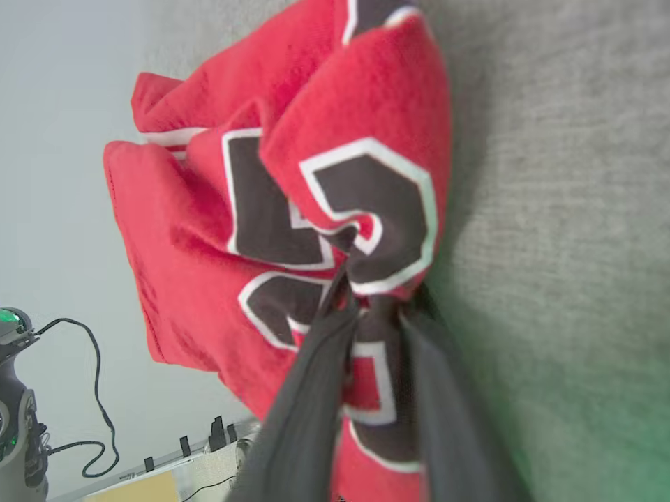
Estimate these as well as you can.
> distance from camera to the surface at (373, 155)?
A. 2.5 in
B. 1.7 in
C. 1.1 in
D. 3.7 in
A
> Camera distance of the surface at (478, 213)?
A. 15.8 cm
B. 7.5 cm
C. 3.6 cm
B
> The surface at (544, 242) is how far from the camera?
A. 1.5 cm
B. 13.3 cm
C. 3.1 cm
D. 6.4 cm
D
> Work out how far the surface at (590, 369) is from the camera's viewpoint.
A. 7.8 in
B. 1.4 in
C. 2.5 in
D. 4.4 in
C
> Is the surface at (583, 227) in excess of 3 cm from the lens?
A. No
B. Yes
B
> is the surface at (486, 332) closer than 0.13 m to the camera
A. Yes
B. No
A
